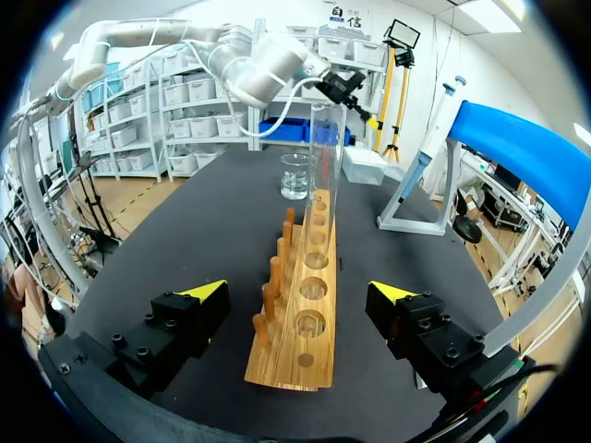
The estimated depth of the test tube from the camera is 9.8 centimetres.
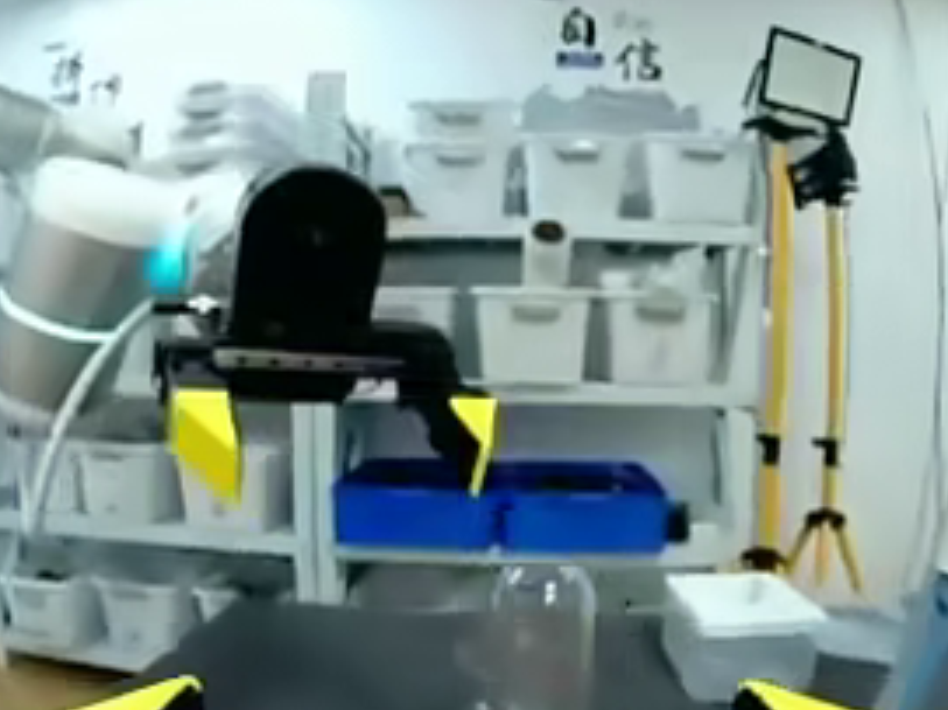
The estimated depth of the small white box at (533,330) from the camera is 175.6 centimetres.
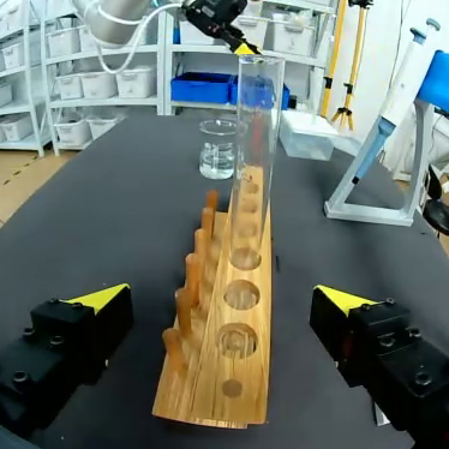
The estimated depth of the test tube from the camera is 9.8 centimetres.
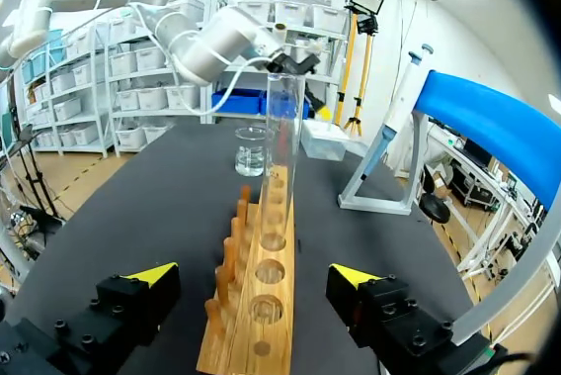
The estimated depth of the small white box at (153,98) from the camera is 169.2 centimetres.
